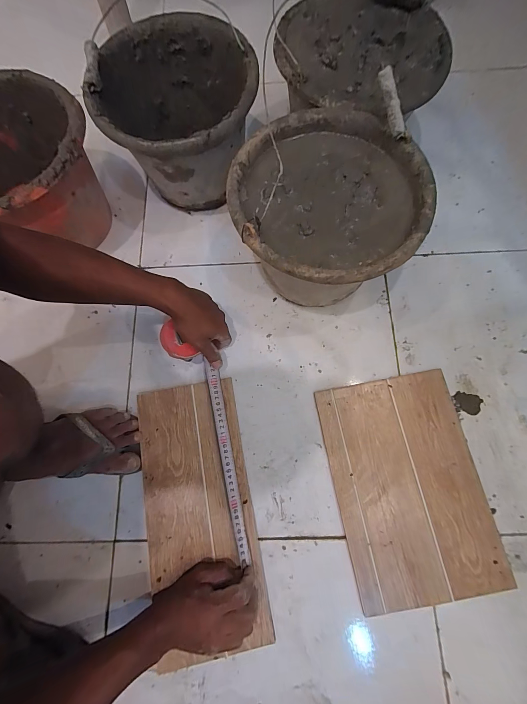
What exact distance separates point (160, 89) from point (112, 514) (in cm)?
78.2

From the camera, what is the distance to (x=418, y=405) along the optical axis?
492 mm

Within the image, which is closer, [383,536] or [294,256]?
[294,256]

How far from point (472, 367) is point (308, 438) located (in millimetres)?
323

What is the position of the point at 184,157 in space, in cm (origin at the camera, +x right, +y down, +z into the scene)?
(-12.8, -31.2, 46.0)

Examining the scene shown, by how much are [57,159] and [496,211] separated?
0.806 meters

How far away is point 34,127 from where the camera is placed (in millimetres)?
529

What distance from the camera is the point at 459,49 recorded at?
26.50 inches

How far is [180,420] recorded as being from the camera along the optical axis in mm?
495

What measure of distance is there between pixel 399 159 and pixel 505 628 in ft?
2.294

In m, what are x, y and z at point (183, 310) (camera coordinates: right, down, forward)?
(-0.119, -0.062, 0.425)

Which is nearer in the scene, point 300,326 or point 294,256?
point 294,256

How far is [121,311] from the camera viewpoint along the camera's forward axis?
57.0 centimetres

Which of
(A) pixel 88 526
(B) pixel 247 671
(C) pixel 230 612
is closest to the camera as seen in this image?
(C) pixel 230 612

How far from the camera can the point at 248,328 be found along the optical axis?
1.795 ft

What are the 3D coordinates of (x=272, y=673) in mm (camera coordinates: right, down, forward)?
(14, 462, 412)

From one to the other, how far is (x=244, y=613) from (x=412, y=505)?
29.2 cm

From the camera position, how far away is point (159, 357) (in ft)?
1.775

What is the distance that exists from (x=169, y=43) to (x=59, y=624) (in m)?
0.988

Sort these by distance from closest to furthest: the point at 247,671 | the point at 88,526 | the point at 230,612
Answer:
the point at 230,612 < the point at 247,671 < the point at 88,526

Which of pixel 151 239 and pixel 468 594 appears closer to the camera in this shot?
pixel 468 594

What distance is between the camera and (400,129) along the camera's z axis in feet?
1.283

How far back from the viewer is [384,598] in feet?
1.399
